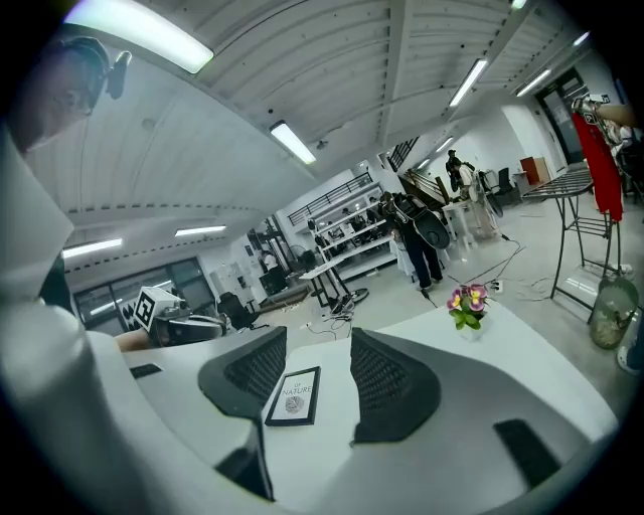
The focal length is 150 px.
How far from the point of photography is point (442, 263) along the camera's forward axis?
2108mm

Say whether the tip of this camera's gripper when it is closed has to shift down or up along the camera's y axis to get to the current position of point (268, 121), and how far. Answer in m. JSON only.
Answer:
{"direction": "up", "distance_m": 1.846}

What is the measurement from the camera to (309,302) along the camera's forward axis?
3.644 meters

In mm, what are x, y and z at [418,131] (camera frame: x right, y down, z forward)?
(2498, -3270, 2943)

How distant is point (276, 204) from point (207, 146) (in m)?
2.915

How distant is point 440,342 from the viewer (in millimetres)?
335

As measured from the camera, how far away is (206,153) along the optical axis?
1519 millimetres

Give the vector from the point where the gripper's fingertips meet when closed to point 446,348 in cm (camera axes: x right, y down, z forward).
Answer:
(34.0, 19.9, 20.0)

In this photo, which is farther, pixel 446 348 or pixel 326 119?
pixel 326 119

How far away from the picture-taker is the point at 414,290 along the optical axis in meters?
2.011

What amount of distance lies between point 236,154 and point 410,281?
133.68 inches

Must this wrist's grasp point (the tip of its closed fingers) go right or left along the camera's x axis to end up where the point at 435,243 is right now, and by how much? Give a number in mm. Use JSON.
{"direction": "right", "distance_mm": 1284}

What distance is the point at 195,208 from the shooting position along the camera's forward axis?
8.063 ft

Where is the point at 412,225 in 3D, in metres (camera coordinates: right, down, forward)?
(1.074, -0.359, 1.668)

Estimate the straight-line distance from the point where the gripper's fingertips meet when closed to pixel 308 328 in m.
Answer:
2.631

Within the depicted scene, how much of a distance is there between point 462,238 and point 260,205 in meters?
5.110

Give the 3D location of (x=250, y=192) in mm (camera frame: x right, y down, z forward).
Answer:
(-1663, -1437, 3138)

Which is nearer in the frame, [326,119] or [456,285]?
[456,285]

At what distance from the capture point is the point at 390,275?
2.923 meters

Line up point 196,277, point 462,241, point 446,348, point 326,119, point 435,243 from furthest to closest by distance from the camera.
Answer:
point 196,277, point 462,241, point 326,119, point 435,243, point 446,348

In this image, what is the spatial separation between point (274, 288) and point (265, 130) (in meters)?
4.399

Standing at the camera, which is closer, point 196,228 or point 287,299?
point 196,228

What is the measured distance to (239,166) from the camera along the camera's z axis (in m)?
2.175

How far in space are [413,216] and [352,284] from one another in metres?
2.194

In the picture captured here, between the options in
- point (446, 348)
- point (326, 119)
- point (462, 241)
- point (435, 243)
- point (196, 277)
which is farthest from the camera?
point (196, 277)

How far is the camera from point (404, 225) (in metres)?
1.718

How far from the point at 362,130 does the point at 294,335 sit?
4.284 meters
